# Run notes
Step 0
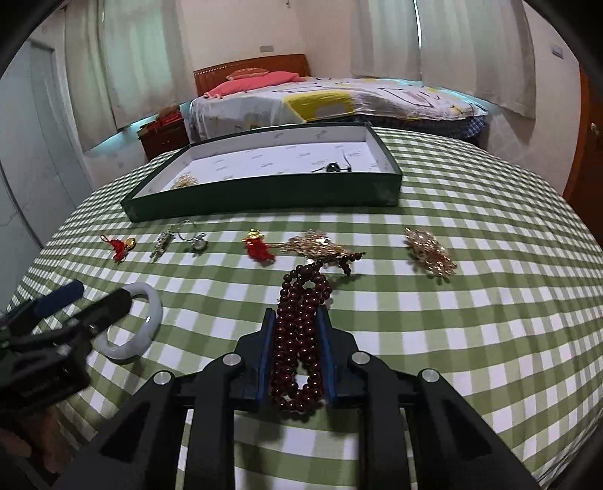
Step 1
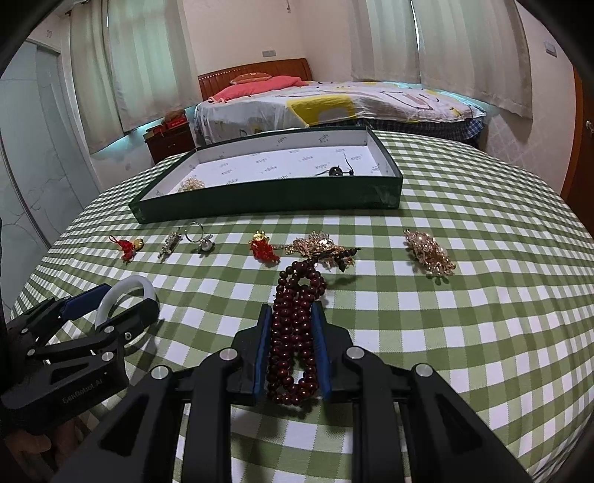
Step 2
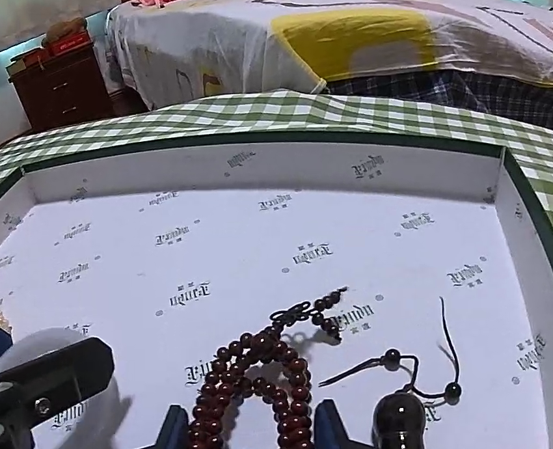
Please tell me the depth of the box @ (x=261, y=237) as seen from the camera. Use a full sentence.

The depth of the box @ (x=261, y=237) is 19.9 centimeters.

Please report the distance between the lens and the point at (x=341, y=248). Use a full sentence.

Relative to the camera, the point at (x=341, y=248) sits at a depth of 18.6 centimeters.

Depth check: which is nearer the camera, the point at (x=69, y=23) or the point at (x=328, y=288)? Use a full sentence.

Of the point at (x=69, y=23) and the point at (x=328, y=288), the lower depth value goes to the point at (x=328, y=288).

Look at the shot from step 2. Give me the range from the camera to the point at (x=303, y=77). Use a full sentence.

Measured from the camera, the point at (x=303, y=77) is 41.5 centimeters away.

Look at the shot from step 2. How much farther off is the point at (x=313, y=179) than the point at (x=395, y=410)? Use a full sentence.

Subtracting the depth of the point at (x=395, y=410) from that of the point at (x=313, y=179) gives 12.1 centimeters.

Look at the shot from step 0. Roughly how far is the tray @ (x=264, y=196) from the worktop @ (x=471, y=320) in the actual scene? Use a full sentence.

The segment joining the tray @ (x=264, y=196) and the worktop @ (x=471, y=320) has a length of 19.8 centimeters.

